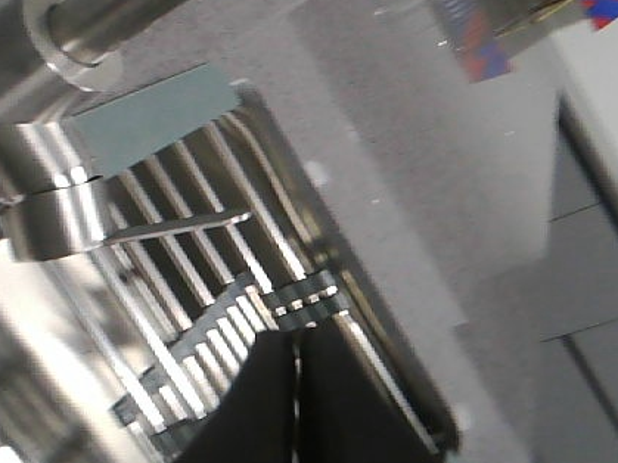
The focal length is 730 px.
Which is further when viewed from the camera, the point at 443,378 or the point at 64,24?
the point at 443,378

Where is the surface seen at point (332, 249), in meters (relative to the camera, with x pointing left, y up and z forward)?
(-0.019, -0.015, 0.593)

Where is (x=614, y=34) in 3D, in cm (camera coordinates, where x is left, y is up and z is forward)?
(-86.1, 55.7, 204.8)

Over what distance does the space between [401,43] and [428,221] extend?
0.916 feet

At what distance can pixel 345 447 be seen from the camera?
0.082m

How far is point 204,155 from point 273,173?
0.078 m

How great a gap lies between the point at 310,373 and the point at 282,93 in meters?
0.528

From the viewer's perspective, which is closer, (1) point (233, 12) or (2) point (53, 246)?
(2) point (53, 246)

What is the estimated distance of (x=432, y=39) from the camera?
103.8 cm

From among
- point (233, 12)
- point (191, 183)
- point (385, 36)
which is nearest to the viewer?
point (191, 183)

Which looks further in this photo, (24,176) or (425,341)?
(425,341)

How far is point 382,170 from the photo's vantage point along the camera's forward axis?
0.712 m

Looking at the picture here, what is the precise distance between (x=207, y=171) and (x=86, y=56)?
252 mm

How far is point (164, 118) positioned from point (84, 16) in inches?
8.61

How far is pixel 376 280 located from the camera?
2.020 ft

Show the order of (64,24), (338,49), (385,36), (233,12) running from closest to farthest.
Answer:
1. (64,24)
2. (233,12)
3. (338,49)
4. (385,36)

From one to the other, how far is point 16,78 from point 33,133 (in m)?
0.026

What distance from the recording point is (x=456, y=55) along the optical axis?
3.611 ft

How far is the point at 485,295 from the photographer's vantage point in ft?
2.636

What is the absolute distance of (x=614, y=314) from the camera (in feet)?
6.998

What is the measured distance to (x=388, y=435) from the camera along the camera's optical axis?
0.278 feet

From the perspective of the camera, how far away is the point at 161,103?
1.525ft

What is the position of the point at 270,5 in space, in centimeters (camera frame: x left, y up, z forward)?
(3.5, 20.6, 65.0)
